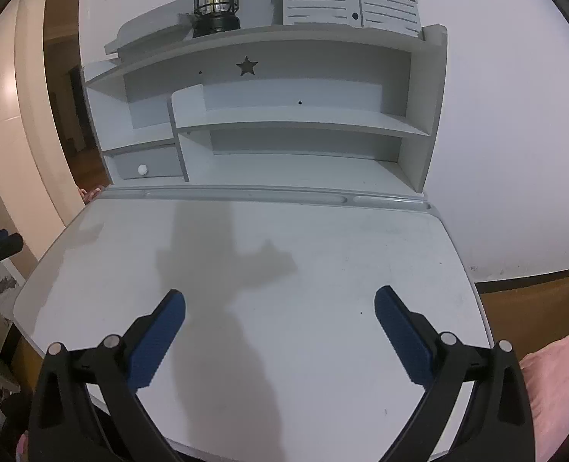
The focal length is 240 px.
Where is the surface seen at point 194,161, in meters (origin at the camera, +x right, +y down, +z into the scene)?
(-0.202, -0.156, 0.484)

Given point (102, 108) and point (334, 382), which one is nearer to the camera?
point (334, 382)

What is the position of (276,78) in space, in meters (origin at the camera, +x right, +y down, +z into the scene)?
(-0.017, -0.336, 0.438)

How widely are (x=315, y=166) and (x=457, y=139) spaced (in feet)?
1.340

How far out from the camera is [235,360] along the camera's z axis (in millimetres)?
201

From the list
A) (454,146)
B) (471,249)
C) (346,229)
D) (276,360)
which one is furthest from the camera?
(471,249)

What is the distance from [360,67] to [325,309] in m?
0.476

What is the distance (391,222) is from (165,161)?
18.64 inches

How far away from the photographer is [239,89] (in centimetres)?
46.2

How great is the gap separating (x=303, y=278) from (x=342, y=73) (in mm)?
430

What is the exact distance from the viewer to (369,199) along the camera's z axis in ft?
1.321

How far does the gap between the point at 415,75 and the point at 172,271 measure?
0.577 metres

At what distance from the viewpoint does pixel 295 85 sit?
1.457 feet

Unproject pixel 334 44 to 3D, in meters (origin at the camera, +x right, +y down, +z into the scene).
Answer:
(0.107, -0.391, 0.370)

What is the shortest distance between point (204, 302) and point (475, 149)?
28.93 inches

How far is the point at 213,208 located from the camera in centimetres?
39.3

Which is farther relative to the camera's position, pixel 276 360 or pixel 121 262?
pixel 121 262

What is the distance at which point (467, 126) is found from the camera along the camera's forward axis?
43.1cm

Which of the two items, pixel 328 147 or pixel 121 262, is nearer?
pixel 121 262

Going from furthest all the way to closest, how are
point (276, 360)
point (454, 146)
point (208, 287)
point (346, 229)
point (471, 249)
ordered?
point (471, 249)
point (454, 146)
point (346, 229)
point (208, 287)
point (276, 360)

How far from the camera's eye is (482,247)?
0.712 metres

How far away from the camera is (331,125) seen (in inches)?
14.21

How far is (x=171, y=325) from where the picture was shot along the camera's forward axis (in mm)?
88
